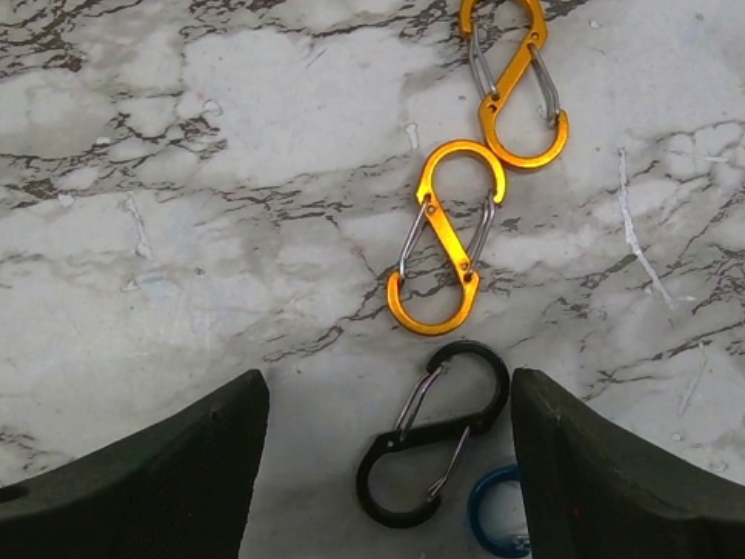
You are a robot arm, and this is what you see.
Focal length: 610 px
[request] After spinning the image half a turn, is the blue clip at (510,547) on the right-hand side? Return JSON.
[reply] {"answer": "no"}
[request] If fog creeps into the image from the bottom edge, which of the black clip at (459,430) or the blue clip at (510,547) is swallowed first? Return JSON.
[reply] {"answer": "the blue clip"}
